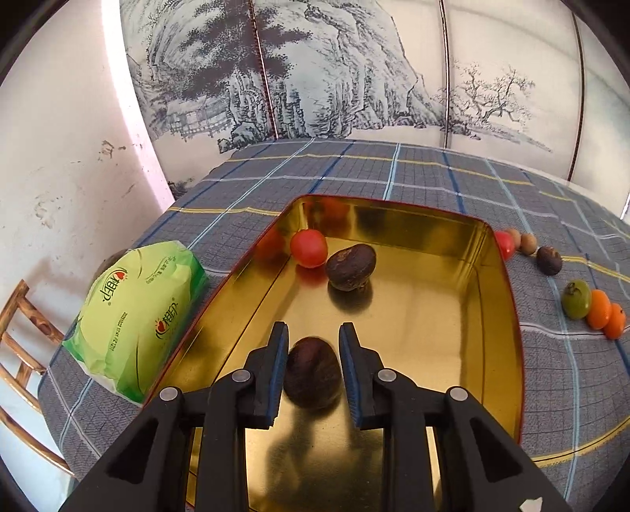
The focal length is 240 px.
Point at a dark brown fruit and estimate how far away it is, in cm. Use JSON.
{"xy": [351, 267], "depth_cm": 17.8}
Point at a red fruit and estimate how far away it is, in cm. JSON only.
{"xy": [309, 248], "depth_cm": 20.0}
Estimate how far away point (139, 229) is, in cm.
78.1
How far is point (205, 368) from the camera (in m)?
0.14
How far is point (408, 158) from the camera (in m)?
0.41
